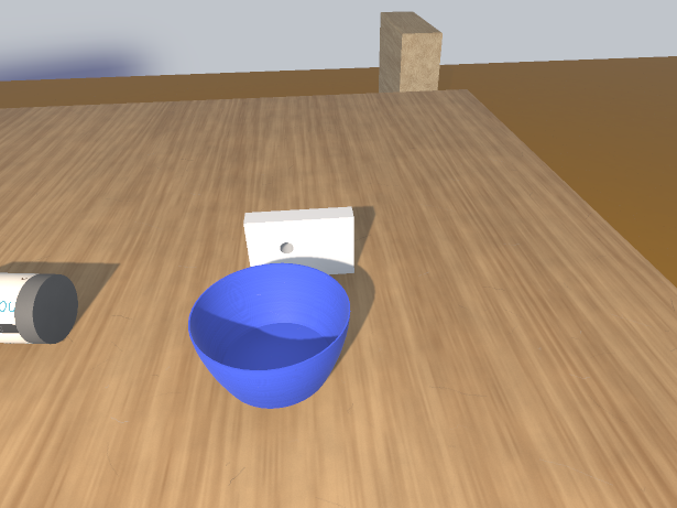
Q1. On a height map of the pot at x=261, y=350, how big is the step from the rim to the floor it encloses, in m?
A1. 0.055 metres

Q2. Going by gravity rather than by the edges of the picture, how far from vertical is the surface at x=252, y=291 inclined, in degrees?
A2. 14°

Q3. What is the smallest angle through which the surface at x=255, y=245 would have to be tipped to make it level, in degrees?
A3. 90°

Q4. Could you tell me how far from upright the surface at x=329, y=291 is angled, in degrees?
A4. 10°

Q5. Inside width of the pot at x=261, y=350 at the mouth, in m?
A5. 0.119 metres

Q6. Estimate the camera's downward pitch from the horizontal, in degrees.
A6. 35°

